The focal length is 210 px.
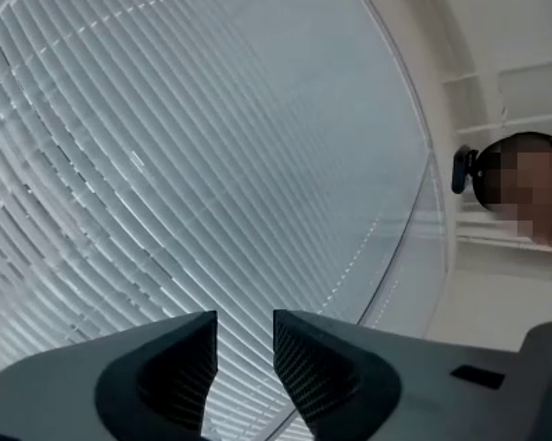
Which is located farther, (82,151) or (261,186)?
(261,186)

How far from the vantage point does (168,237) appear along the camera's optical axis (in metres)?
0.26

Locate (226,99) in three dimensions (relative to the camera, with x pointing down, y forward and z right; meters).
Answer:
(-0.189, 0.288, -0.072)

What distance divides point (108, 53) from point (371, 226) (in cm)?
65.2

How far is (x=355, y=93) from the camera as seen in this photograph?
48.2 cm

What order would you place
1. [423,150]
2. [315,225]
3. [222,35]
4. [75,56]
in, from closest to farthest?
1. [75,56]
2. [222,35]
3. [315,225]
4. [423,150]

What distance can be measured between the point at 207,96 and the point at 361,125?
1.303 ft

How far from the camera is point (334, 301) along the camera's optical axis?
1.615ft

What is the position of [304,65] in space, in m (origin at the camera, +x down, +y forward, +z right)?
(-0.320, 0.376, 0.068)

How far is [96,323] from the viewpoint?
207 mm

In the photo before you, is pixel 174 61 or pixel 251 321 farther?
pixel 251 321

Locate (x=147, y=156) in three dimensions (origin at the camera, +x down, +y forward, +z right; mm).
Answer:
(-84, 233, -165)

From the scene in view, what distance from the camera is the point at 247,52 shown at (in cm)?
30.0

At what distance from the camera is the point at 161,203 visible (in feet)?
0.82

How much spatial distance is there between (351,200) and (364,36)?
21.63 inches

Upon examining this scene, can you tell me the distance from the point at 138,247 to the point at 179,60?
0.28 metres

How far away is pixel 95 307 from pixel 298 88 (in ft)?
1.65

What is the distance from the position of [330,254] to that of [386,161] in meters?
0.34

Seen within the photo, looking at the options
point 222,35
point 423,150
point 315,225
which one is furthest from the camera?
point 423,150

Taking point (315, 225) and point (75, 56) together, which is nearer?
point (75, 56)

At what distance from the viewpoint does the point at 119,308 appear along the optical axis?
0.23 m

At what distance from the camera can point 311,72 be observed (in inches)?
15.27

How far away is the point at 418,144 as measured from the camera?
746mm
